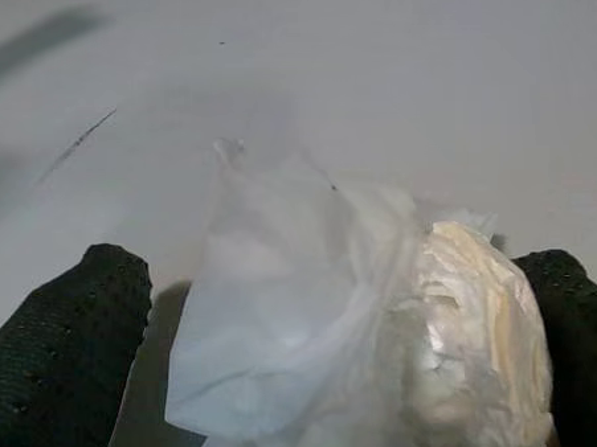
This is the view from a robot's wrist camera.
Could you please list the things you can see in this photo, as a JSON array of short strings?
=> ["crumpled translucent white plastic", "crinkled cream-coloured material", "two dark textured gripper fingers", "pale grey surface"]
distance from camera to the point at x=352, y=352? A rough figure will do.
=> 75 mm
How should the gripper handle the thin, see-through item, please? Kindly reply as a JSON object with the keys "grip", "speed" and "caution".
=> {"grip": "gentle but secure, holding a gathered part of it", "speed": "slow and smooth", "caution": "it is thin and floppy, so it may tear, slip or snag"}
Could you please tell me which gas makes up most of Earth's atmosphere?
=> Nitrogen
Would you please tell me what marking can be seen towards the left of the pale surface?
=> There is a thin, dark diagonal streak on it.
